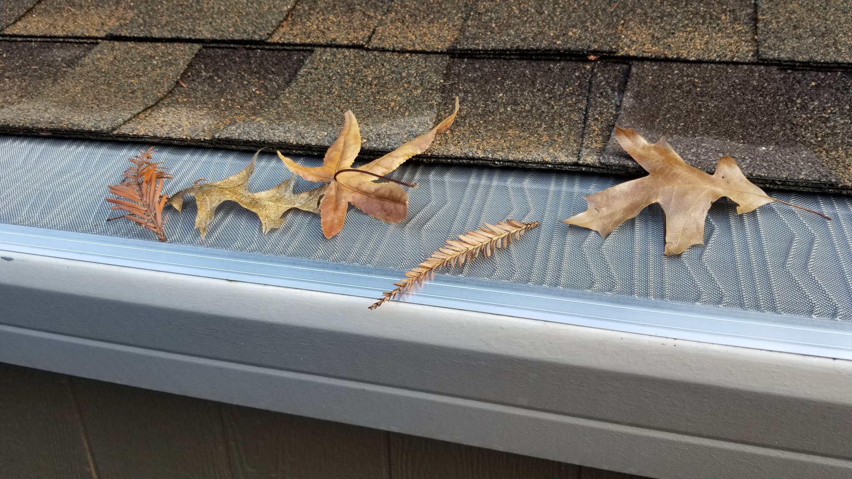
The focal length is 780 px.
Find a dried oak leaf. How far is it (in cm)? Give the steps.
Position in the image: (669, 193)
Opposite edges: (585, 198), (825, 216)
Span in the image = sqrt((825 - 585)**2 + (216 - 198)**2) = 241 px
Physical span ~ 15.2 cm
Distance = focal length * physical span / span in the image = 780 * 15.2 / 241 = 49.2 cm
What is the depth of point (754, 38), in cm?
56.6
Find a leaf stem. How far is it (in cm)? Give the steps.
Position in the image: (377, 176)
Opposite edges: (338, 169), (417, 185)
Span in the image = sqrt((417 - 338)**2 + (185 - 169)**2) = 81 px
Physical span ~ 5.3 cm
Distance = focal length * physical span / span in the image = 780 * 5.3 / 81 = 51.0 cm
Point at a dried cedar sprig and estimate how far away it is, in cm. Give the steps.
Position in the image: (460, 252)
Opposite edges: (370, 307), (537, 221)
Span in the image = sqrt((537 - 370)**2 + (307 - 221)**2) = 188 px
Physical span ~ 11.4 cm
Distance = focal length * physical span / span in the image = 780 * 11.4 / 188 = 47.3 cm
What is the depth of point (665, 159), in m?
0.491
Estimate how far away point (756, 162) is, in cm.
49.3
